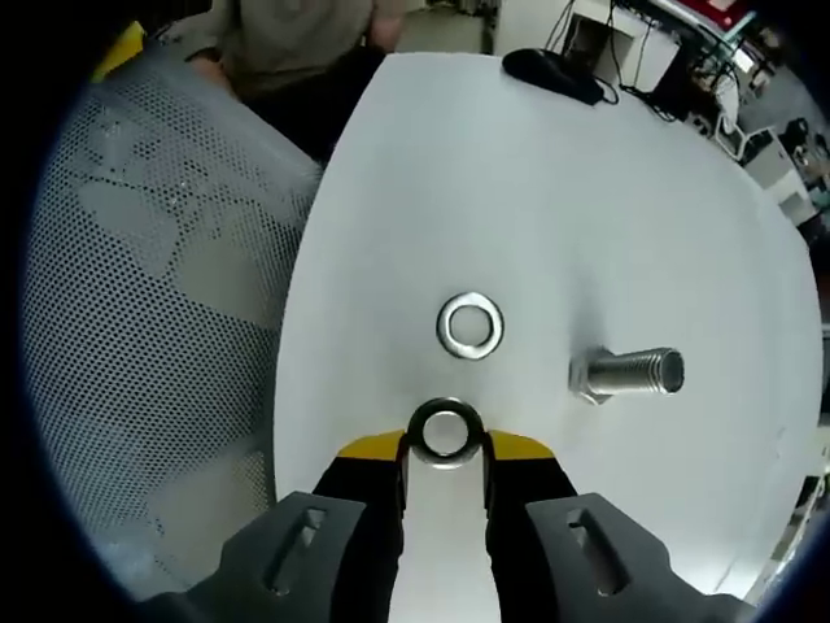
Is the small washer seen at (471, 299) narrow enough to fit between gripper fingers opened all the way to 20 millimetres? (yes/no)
no
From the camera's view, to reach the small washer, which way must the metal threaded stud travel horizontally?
left
